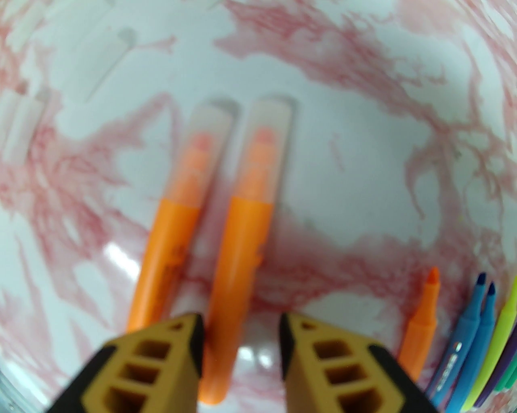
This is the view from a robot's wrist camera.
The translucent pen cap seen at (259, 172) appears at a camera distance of 0.100 m.
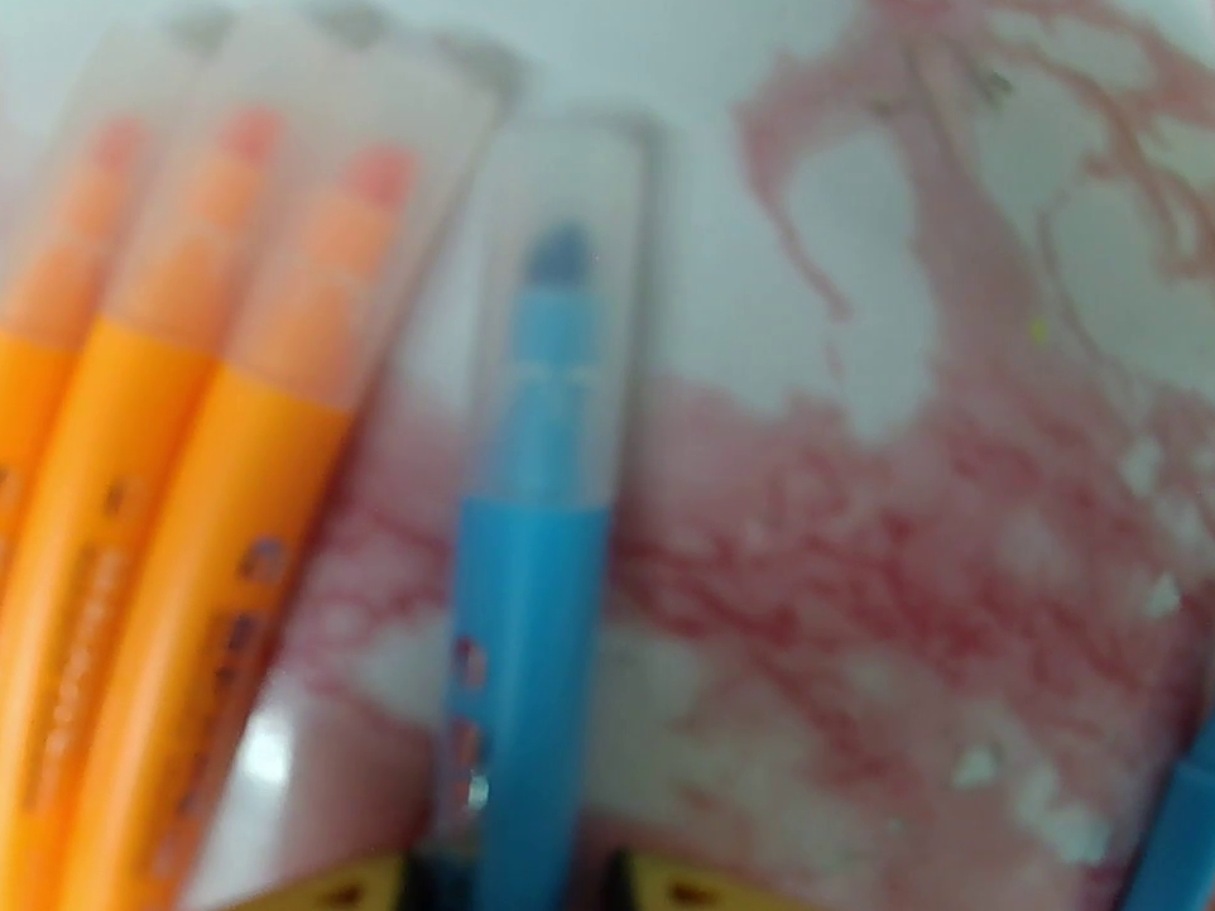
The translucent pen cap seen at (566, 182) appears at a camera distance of 0.079 m.
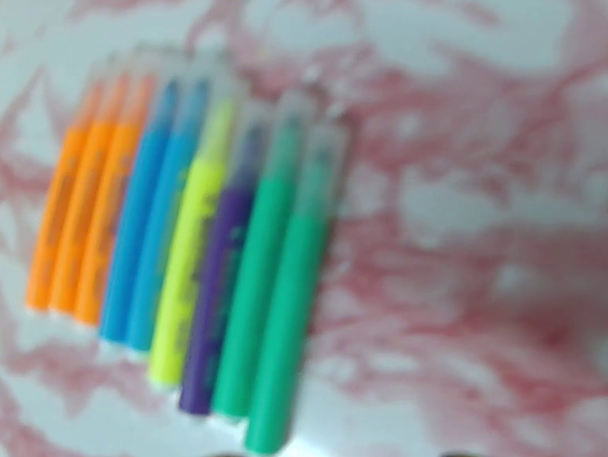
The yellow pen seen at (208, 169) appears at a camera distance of 0.201 m.
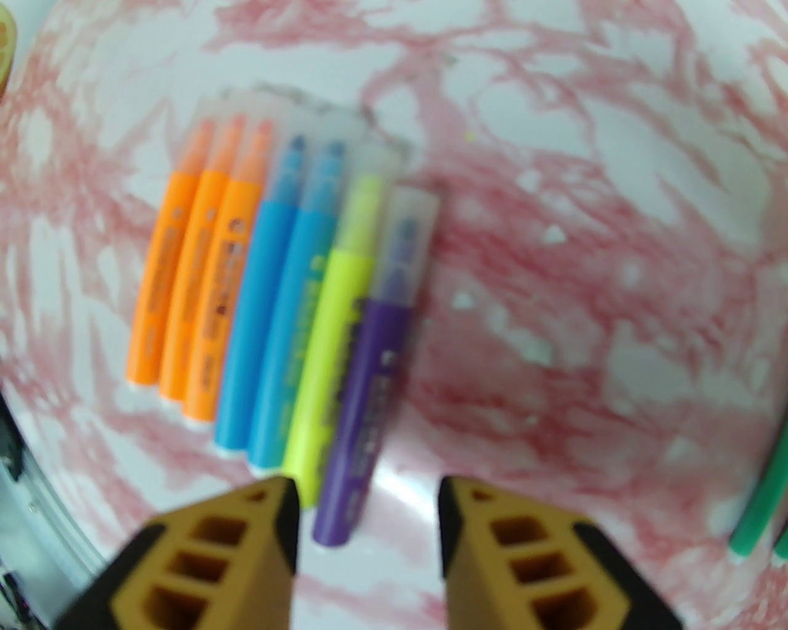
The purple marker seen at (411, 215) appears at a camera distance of 0.126 m.
